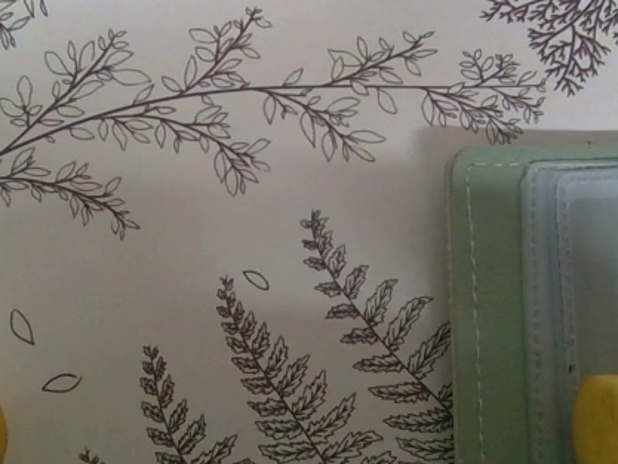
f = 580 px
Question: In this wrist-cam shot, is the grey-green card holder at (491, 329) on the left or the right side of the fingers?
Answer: right

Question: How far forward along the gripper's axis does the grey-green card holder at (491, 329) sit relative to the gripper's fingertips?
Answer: 0.008 metres

